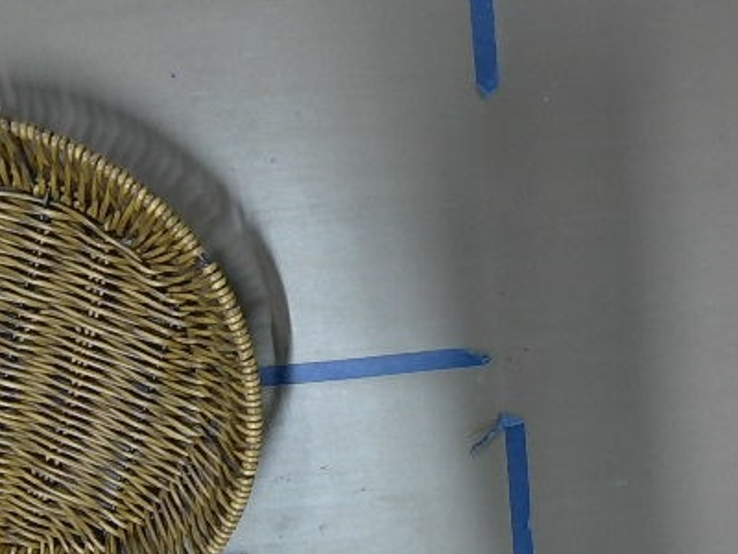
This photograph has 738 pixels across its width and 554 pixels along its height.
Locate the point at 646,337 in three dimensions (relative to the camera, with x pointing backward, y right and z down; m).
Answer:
(-0.392, 0.130, 0.028)

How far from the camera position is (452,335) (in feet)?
1.302

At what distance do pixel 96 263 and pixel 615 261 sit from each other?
235 millimetres

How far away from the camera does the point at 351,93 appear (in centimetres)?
37.4

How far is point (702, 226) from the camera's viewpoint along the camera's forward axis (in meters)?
0.378

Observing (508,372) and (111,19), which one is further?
(508,372)

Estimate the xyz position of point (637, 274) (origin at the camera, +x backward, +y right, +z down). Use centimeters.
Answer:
(-38.5, 12.3, -0.1)

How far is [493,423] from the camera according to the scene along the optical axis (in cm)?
40.6

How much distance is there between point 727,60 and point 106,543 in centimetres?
36.6

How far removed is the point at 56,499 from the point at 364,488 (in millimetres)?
149

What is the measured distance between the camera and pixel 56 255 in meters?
0.392

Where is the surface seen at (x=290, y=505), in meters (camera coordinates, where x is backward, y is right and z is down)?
(-0.422, -0.038, 0.112)

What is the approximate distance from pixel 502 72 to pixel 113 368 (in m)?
0.222

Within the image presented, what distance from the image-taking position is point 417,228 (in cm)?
38.6

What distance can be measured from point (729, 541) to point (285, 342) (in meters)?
0.242

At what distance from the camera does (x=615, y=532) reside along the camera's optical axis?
416 millimetres

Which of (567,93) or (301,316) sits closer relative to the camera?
(567,93)

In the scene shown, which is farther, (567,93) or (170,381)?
(170,381)

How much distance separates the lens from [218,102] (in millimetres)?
379

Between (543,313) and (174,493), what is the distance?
0.195m

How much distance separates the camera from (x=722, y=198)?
37.5cm
